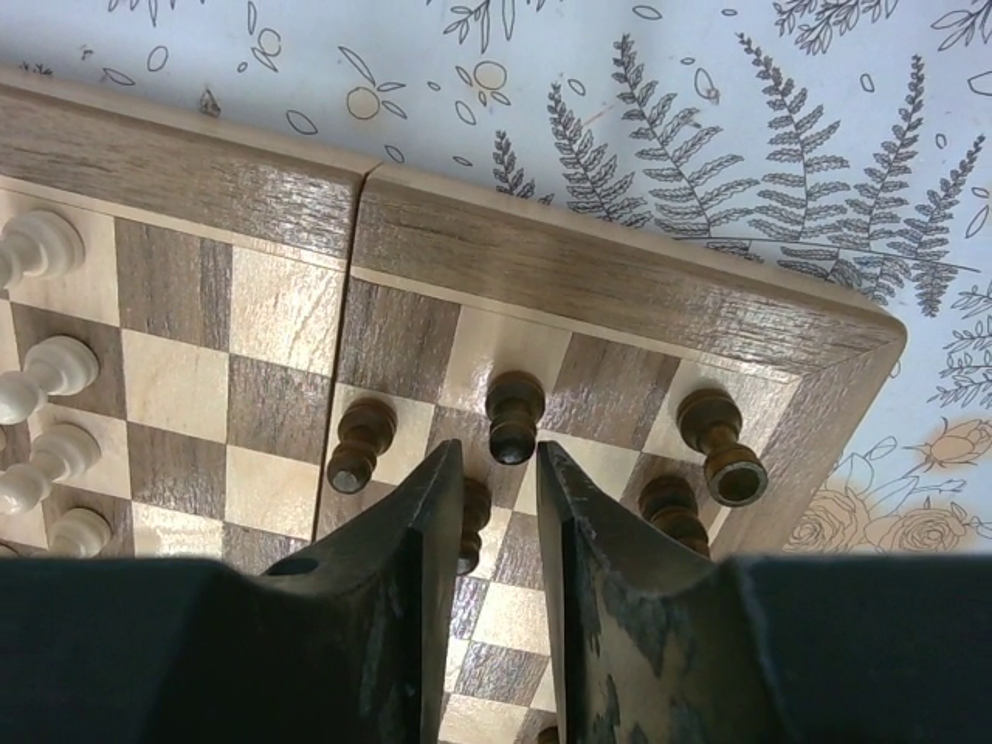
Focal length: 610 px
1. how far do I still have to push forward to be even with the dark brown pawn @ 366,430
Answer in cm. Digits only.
1.1
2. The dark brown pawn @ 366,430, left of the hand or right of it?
left
